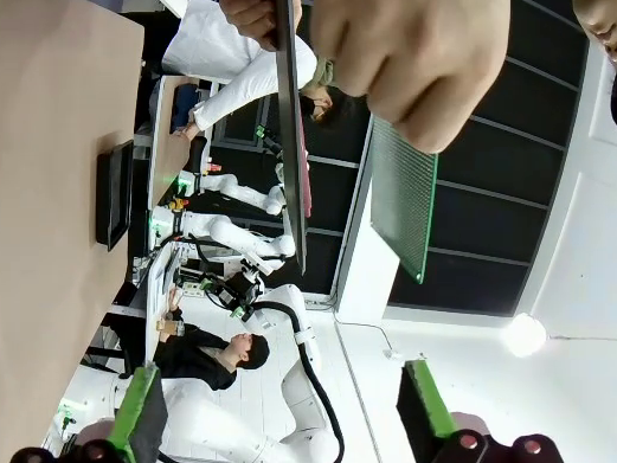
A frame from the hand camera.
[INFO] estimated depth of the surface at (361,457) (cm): 338.8
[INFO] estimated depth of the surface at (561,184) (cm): 526.8
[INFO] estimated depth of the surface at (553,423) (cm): 406.9
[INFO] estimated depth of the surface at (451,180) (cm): 518.5
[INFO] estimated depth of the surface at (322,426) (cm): 100.2
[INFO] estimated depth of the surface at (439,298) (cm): 587.0
